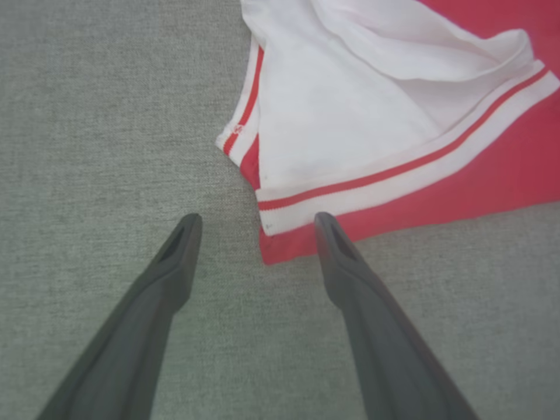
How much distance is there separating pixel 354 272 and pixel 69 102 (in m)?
0.153

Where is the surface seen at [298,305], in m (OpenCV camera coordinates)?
(0.008, 0.042, 0.128)

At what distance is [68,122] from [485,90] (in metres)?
0.210

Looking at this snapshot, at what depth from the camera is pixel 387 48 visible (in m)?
0.141

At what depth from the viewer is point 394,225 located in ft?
0.446

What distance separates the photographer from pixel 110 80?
138 millimetres

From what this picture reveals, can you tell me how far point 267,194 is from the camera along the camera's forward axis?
0.130m

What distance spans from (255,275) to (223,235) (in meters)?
0.023

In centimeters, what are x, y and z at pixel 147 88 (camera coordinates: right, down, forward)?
(-6.6, -6.1, 13.8)

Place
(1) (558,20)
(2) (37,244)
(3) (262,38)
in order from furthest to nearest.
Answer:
(1) (558,20) → (3) (262,38) → (2) (37,244)

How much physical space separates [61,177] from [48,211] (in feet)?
0.055

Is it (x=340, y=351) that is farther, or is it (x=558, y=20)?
(x=558, y=20)

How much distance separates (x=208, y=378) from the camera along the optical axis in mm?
121

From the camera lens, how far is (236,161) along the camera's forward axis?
133 millimetres

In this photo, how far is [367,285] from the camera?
0.246 ft

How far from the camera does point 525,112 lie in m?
0.145

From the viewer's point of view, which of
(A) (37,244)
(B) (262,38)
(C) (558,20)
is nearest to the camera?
(A) (37,244)

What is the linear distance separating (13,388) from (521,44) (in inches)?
11.26

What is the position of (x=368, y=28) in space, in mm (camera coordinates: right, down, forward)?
(46, -94, 144)

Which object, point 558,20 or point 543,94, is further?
point 558,20

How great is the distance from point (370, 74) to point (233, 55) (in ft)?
0.231

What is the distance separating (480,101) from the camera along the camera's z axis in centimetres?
14.5

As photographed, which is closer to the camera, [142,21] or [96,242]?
[96,242]
